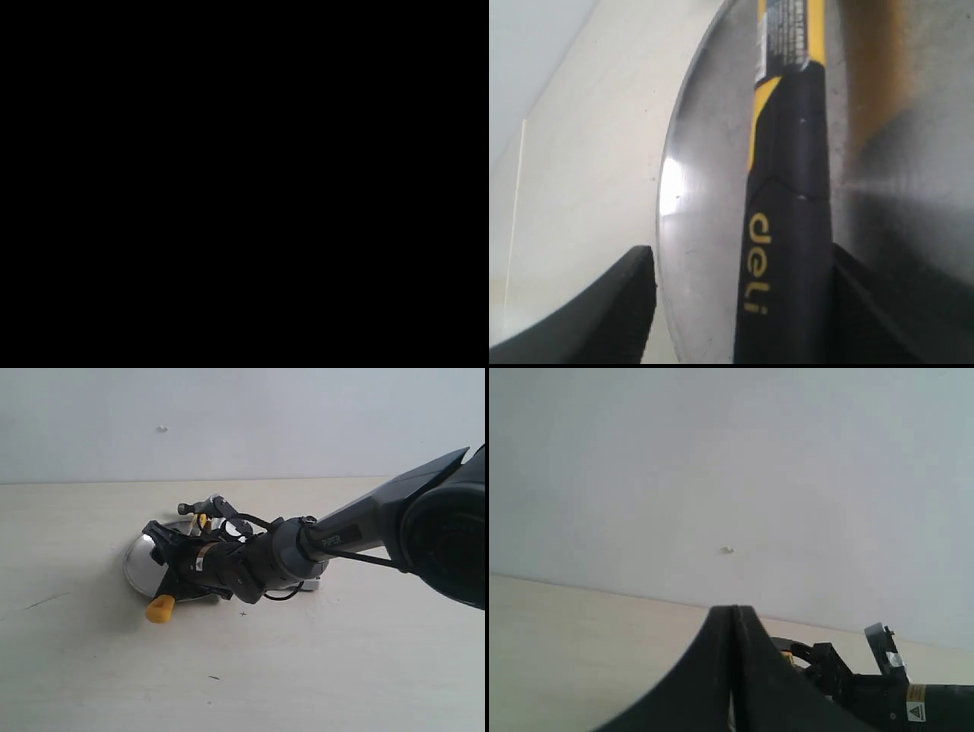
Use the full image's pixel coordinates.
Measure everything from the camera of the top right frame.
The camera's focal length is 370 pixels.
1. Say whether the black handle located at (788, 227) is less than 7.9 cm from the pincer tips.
yes
